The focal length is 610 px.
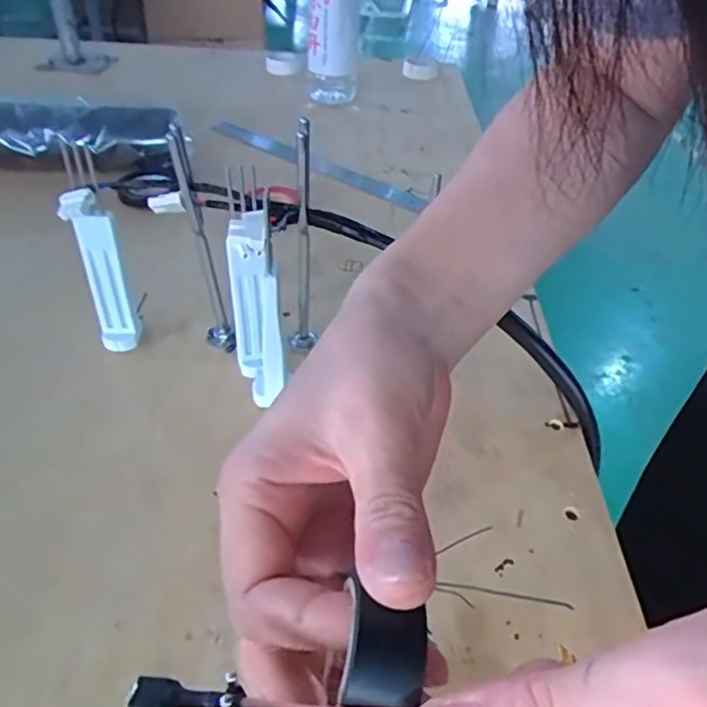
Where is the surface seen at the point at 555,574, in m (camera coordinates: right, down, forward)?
(0.104, 0.114, 0.317)

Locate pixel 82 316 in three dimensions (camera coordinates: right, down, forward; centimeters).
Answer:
(-30.5, -4.2, 69.0)

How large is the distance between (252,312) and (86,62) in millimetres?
939

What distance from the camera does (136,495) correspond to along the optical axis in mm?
345

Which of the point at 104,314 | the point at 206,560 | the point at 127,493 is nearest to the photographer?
the point at 206,560

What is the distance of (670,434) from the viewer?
553mm

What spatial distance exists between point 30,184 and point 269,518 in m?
0.595

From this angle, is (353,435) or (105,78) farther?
(105,78)

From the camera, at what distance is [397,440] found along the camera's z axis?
18.2cm

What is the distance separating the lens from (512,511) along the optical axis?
34.3cm

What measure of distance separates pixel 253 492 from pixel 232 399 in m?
0.226

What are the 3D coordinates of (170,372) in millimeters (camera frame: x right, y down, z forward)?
(-126, 13, 423)

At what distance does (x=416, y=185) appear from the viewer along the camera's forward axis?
649mm

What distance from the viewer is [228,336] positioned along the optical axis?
0.440 metres

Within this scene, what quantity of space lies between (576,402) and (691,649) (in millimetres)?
301

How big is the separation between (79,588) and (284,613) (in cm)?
18.2

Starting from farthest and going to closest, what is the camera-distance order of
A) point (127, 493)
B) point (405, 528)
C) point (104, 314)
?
point (104, 314) → point (127, 493) → point (405, 528)

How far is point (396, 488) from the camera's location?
0.173 meters

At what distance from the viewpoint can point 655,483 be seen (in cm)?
53.4

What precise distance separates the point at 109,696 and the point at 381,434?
183 mm

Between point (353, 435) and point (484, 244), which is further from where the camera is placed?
point (484, 244)

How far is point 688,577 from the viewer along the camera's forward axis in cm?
50.6
